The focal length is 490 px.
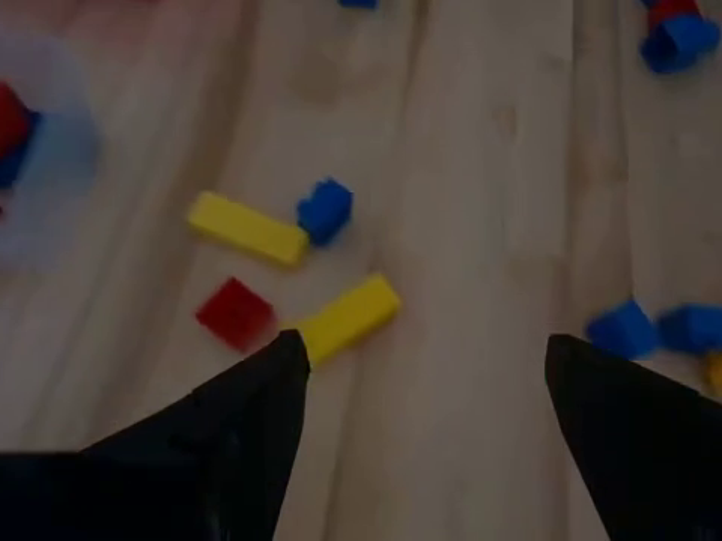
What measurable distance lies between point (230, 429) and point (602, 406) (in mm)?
62

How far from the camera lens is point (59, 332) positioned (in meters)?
0.291

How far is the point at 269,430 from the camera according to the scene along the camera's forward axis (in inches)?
3.14

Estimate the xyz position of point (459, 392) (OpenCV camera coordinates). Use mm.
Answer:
(61, 75, 295)

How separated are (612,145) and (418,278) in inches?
7.95

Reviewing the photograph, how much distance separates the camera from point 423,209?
0.341 metres

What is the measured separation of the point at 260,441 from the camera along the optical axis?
3.00 inches

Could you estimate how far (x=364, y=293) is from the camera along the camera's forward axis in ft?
0.977

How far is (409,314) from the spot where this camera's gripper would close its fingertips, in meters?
0.204

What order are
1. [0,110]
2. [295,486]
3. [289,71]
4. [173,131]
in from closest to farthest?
[295,486] < [0,110] < [173,131] < [289,71]

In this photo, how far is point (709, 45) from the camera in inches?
15.44

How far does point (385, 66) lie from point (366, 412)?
26.5 cm

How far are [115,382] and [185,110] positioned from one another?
193 mm

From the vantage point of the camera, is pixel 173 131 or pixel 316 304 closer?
pixel 316 304

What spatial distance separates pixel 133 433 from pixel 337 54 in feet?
1.230

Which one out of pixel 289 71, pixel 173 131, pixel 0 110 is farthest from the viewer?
pixel 289 71

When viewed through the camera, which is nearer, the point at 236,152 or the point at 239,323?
the point at 239,323

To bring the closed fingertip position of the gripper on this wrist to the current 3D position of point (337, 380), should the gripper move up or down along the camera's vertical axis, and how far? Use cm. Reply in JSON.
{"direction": "down", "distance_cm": 4.6}

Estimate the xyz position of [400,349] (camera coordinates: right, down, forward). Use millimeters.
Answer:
(25, 49, 302)

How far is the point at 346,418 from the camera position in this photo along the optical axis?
28.5 cm

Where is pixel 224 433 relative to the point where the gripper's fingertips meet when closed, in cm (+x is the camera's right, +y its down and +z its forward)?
(-3.5, 0.1, -4.5)

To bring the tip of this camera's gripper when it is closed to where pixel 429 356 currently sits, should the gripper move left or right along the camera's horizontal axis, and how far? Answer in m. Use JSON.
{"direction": "right", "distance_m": 0.026}

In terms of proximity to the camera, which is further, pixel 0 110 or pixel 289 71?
pixel 289 71

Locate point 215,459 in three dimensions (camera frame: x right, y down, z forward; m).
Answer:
(-0.018, 0.023, 0.061)

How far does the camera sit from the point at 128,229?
12.54 inches

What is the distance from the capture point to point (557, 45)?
0.410 m

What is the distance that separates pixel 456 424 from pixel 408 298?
0.084 meters
